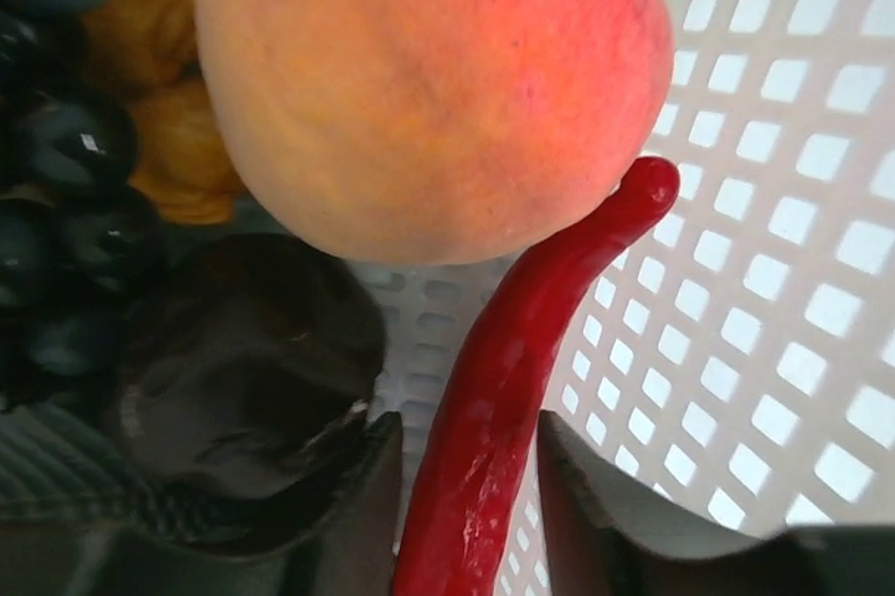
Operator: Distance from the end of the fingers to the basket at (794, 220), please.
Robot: ~3.4 inches
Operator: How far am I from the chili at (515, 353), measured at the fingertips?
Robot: ~1.4 inches
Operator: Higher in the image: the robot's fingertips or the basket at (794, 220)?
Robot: the basket at (794, 220)
